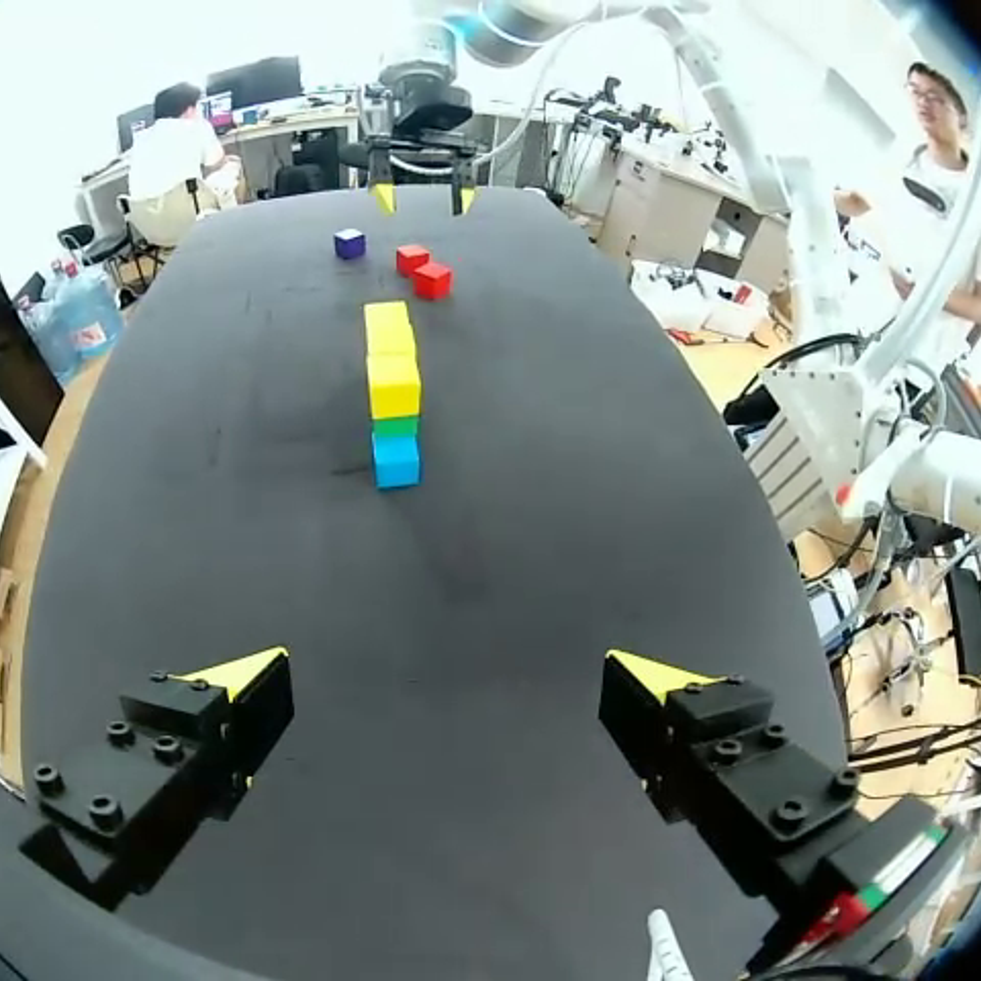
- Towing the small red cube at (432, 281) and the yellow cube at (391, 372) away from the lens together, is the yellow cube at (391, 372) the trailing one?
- yes
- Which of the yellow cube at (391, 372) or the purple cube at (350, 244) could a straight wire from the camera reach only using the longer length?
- the purple cube
